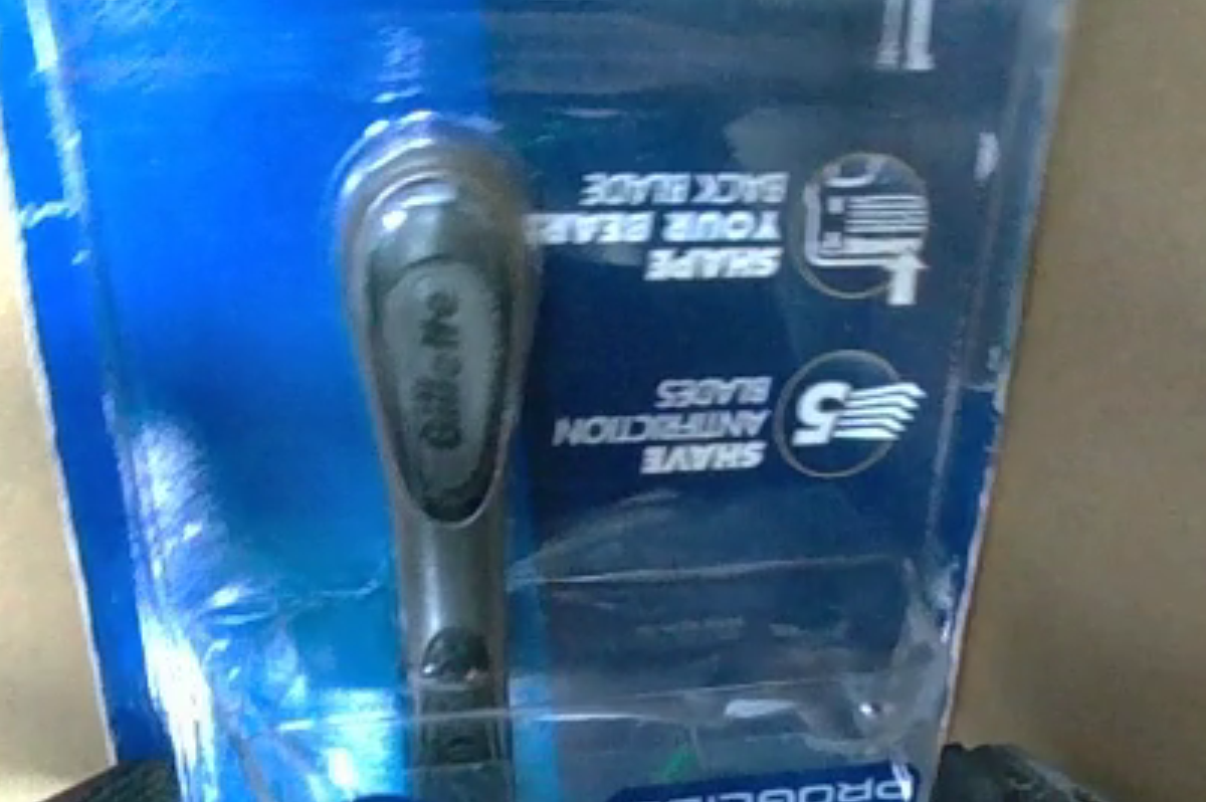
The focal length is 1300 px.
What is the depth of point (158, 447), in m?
0.129
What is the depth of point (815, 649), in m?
0.151
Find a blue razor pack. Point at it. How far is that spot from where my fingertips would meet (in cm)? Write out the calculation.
Where the fingertips would meet: at (574, 767), depth: about 14.8 cm
Blue razor pack: at (553, 272), depth: about 12.9 cm
Forward = object depth - fingertip depth = 12.9 - 14.8 = -1.9 cm
Right of the fingertips: about -0.1 cm
Down from the fingertips: about -5.2 cm
Total distance = sqrt(forward^2 + right^2 + down^2) = sqrt((-1.9)^2 + (-0.1)^2 + (-5.2)^2) = 5.5 cm
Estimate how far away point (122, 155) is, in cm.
11.7
